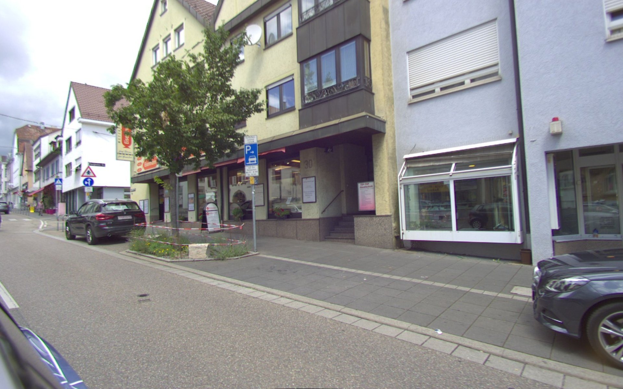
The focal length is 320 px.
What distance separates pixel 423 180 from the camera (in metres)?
8.53

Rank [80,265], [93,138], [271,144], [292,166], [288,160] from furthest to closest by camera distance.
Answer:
[93,138]
[292,166]
[288,160]
[271,144]
[80,265]

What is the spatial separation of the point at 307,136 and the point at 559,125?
6.12 metres

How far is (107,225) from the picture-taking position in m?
11.7

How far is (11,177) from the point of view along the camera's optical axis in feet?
238

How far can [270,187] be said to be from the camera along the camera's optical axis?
13.0 metres

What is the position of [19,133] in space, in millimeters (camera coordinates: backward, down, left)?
(-65309, -11724, 57827)

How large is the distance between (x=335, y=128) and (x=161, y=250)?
5947 mm

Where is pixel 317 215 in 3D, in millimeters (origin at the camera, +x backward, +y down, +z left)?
(-10976, 720, -376)

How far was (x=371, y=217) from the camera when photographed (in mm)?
11043

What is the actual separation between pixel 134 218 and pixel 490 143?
39.8 ft

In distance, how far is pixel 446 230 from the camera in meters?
8.29

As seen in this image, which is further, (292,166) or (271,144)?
(292,166)

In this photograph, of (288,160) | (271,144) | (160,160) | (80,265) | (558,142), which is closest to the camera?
(558,142)

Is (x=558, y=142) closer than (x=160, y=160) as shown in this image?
Yes

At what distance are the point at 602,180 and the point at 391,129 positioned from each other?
16.6ft

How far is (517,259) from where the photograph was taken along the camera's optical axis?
7475 mm

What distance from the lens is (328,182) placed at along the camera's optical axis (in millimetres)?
11443

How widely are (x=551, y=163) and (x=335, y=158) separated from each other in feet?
21.2

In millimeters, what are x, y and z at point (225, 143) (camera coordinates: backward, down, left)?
(-10437, -1570, 2627)

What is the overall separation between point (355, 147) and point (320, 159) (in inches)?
83.6

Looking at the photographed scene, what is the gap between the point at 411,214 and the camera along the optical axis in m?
9.17

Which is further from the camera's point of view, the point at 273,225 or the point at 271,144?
the point at 273,225
